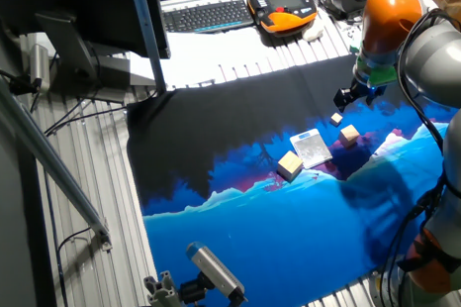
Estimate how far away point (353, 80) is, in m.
1.222
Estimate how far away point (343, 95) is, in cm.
123.6
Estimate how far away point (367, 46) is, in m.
1.064
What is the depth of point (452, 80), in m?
0.825
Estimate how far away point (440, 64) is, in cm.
83.1
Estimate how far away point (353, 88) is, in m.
1.233
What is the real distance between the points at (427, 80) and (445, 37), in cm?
8.9
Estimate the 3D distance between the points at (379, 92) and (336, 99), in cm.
13.3
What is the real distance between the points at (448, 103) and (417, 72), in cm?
8.3
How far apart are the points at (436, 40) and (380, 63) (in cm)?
24.6
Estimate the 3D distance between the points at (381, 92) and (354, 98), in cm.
9.1
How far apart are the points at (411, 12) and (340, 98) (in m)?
0.345
